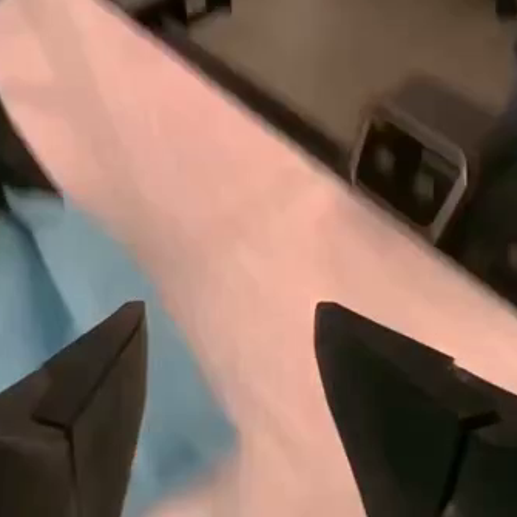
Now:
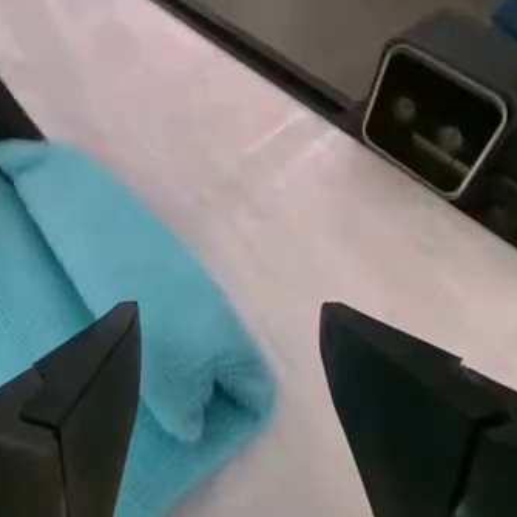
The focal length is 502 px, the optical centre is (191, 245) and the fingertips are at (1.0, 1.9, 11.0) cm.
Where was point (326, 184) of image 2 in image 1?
[319, 224]
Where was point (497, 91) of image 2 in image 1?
[460, 148]
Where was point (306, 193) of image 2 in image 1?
[301, 233]
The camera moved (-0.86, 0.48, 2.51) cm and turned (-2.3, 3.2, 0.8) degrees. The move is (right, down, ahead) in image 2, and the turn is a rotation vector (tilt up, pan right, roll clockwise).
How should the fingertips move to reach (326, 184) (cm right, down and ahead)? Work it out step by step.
Match in image 1: (319, 224)
Lens distortion: small
Corrected for the turn = (319, 224) rotated by (2.3, -3.2, -0.8) degrees = (289, 203)
Disparity in x = 289 − 326 = -37 px
Pixels from centre = 289 − 191 = 98 px
Depth = (focal length × move right − pixels from centre × move ahead) / disparity = (502 × (-0.86) − 98 × 2.51) / (-37) = (-431.72 − 245.98) / (-37) = -677.7 / (-37) = 18.3 cm
Right of the camera = (x − centre x) × depth / focal length = (326 − 191) × 18.3 / 502 = 4.9 cm
Down from the camera = (y − centre y) × depth / focal length = (184 − 245) × 18.3 / 502 = -2.2 cm
From the fingertips = (right, down, depth) − fingertips = (4.9, -2.2, 18.3) − (1.0, 1.9, 11.0) = (3.9, -4.1, 7.3) cm
Between the fingers? no
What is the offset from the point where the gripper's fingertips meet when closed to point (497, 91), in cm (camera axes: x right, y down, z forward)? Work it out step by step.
Match in image 1: (460, 148)
Lens distortion: small
Corrected for the turn = (460, 148) rotated by (2.3, -3.2, -0.8) degrees = (426, 126)
Disparity in x = 426 − 497 = -71 px
Pixels from centre = 426 − 191 = 235 px
Depth = (focal length × move right − pixels from centre × move ahead) / disparity = (502 × (-0.86) − 235 × 2.51) / (-71) = (-431.72 − 589.85) / (-71) = -1021.57 / (-71) = 14.4 cm
Right of the camera = (x − centre x) × depth / focal length = (497 − 191) × 14.4 / 502 = 8.8 cm
Down from the camera = (y − centre y) × depth / focal length = (91 − 245) × 14.4 / 502 = -4.4 cm
From the fingertips = (right, down, depth) − fingertips = (8.8, -4.4, 14.4) − (1.0, 1.9, 11.0) = (7.8, -6.3, 3.4) cm
Between the fingers? no
